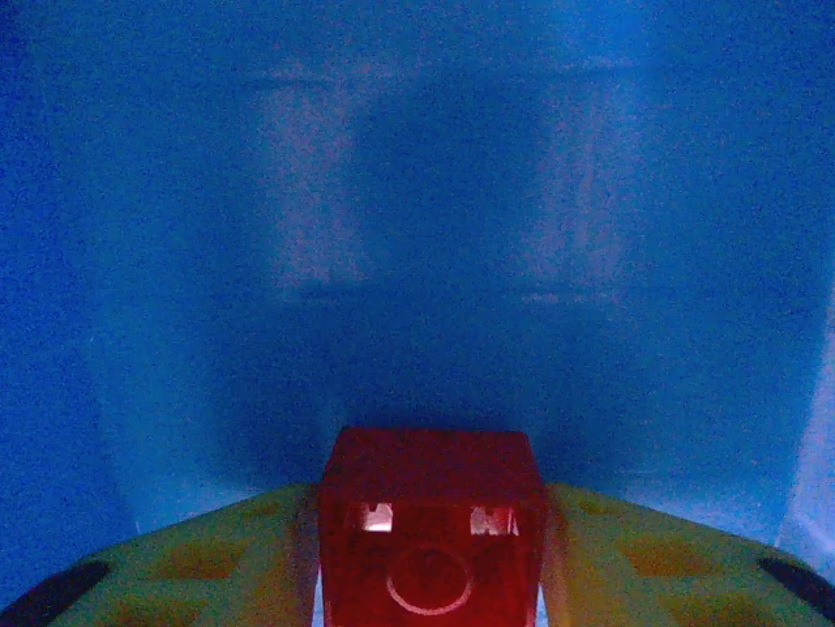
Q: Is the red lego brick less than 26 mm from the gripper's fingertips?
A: yes
